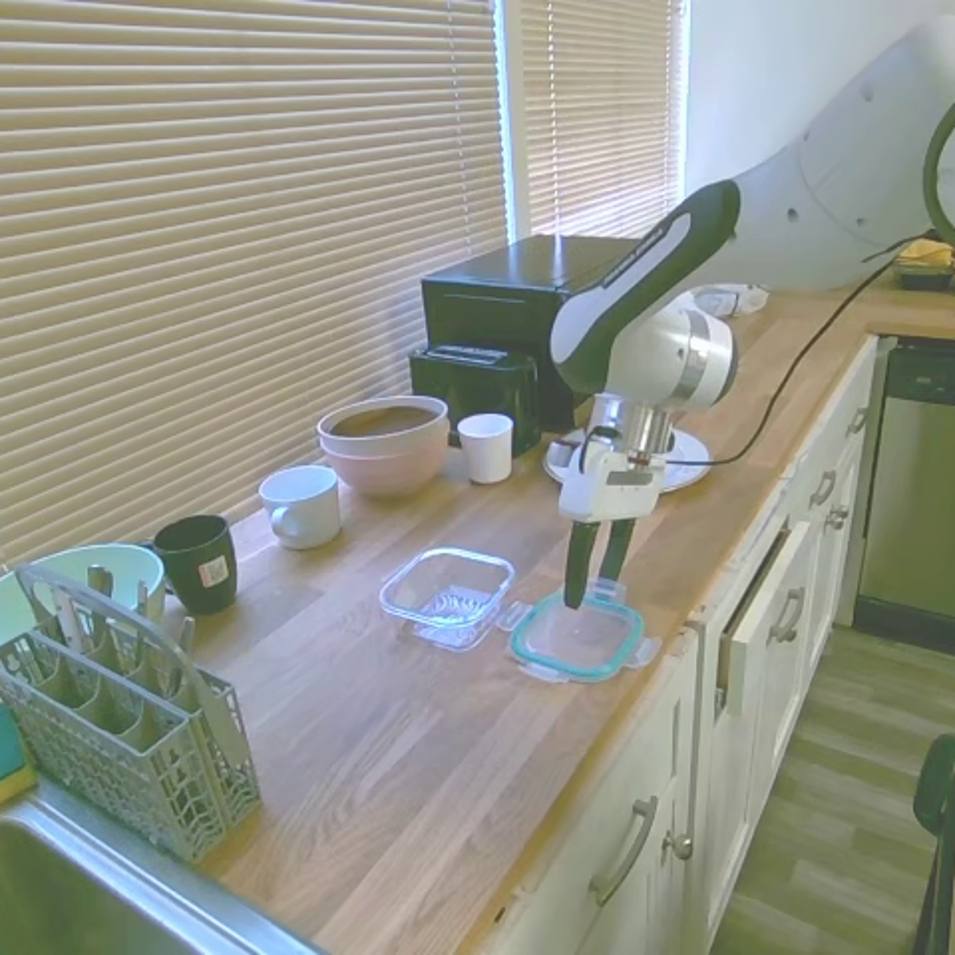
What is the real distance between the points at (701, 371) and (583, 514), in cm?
17.8
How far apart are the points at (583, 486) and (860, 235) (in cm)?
34.8
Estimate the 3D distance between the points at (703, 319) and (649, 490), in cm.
24.1
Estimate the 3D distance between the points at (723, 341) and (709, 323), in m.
0.022
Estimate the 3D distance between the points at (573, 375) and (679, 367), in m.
0.097
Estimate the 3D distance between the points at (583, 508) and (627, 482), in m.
0.095
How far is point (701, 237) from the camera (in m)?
0.571
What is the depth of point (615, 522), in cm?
90.8
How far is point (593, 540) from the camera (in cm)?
82.4
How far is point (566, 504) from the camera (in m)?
0.783
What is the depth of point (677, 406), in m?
0.759
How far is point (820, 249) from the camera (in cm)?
53.7
